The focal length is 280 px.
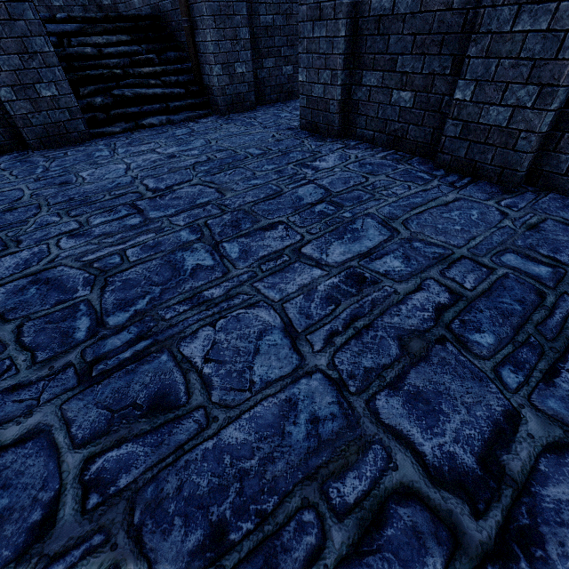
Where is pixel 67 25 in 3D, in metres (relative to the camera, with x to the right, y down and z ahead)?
(-4.75, -5.66, 6.21)

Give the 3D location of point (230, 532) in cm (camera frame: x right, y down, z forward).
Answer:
(-20, 94, 108)

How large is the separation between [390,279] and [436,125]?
280 centimetres

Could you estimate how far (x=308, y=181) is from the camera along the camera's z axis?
11.5ft

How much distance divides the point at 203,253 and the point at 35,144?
4.93 metres

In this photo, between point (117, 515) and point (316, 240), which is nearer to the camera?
point (117, 515)

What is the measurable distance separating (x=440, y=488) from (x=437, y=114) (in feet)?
13.4

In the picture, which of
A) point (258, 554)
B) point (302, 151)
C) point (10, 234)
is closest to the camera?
point (258, 554)

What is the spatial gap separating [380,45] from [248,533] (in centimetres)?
514

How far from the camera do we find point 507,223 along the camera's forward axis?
262cm

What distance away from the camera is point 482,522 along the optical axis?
1.07 meters

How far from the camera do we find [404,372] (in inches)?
60.5

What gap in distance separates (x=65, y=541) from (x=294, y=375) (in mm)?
1110

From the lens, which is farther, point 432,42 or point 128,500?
point 432,42

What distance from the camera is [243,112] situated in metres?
6.76

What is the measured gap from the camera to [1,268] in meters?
2.42

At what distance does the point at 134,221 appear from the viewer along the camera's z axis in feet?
9.62

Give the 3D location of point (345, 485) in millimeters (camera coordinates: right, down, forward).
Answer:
(250, 827, 1169)

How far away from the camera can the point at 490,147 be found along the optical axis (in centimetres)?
314

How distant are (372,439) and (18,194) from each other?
479 centimetres

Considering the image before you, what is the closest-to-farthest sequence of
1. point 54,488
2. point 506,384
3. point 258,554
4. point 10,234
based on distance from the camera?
point 258,554 → point 54,488 → point 506,384 → point 10,234

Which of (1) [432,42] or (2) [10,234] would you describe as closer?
(2) [10,234]

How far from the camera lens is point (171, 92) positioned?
21.0 ft
